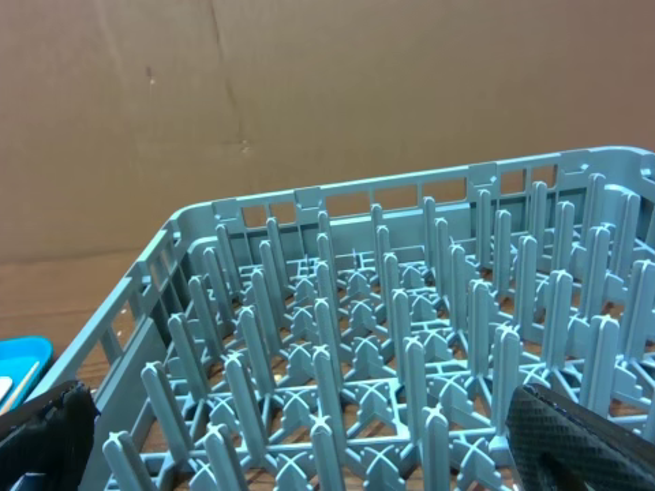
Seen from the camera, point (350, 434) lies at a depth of 29.9 cm.
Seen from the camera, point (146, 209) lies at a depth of 63.5 cm.
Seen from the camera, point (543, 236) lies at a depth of 47.5 cm.
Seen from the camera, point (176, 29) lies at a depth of 52.6 cm.
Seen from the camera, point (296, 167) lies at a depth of 59.8 cm.
